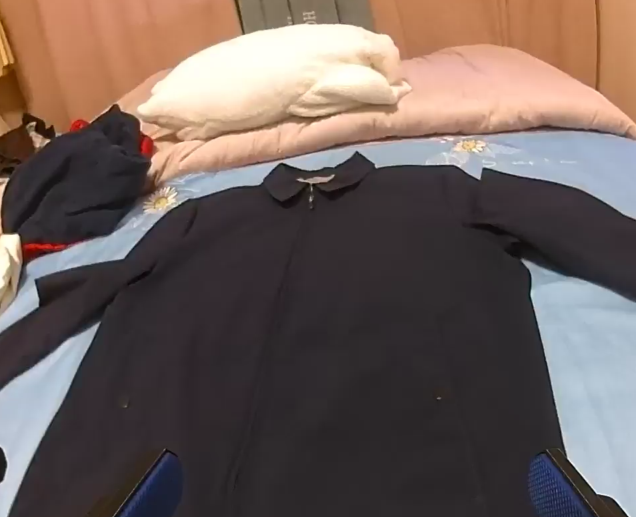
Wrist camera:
Checking: how far is point (521, 259) from my camera right now? (Unit: centimetres)
Measured from the camera, point (521, 259) is 40.6cm away.

Measure point (325, 281) to point (48, 173), straight line. (Unit: centimetres)
The distance from point (325, 281) to point (48, 173) is 66.0cm.

Distance of point (600, 255) from the lens? (Unit: centimetres)
The depth at point (600, 255) is 34.9cm.

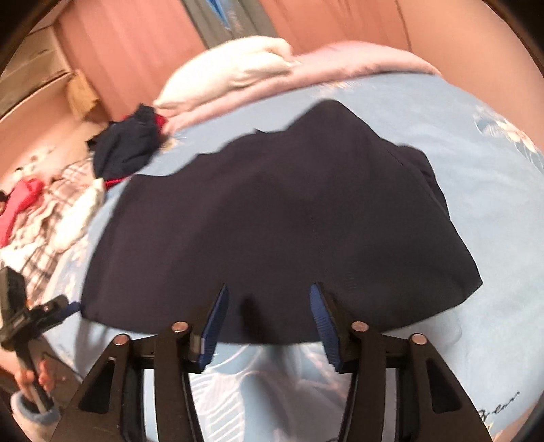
Checking: how far is point (356, 403) from my camera right now? (Unit: centimetres)
Measured from the camera, point (356, 403) is 4.2cm away.

Measure point (165, 65) to point (226, 66), straight line. (Unit: centimetres)
The distance from point (165, 65) to point (226, 66) is 90.3cm.

Distance of point (165, 65) from the lens? (Unit: centimetres)
The depth at point (165, 65) is 101.7cm.

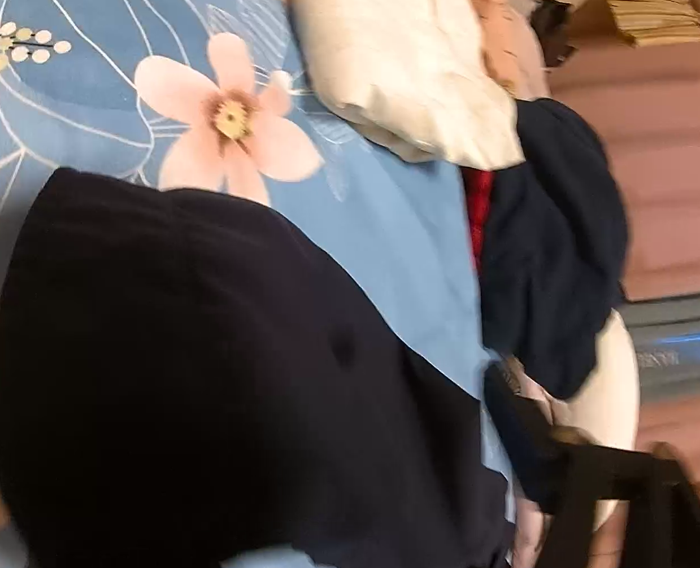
Checking: how far is point (127, 134) from my camera right now? (Unit: centimetres)
Measured from the camera, point (127, 134) is 10.7cm away.

Measure point (468, 212) to point (490, 157), straight line. (Unit: centimetres)
The distance from point (468, 212) to point (490, 157) is 12.0cm.

Distance of point (427, 4) from the lens? (Unit: centimetres)
The depth at point (427, 4) is 21.1cm.

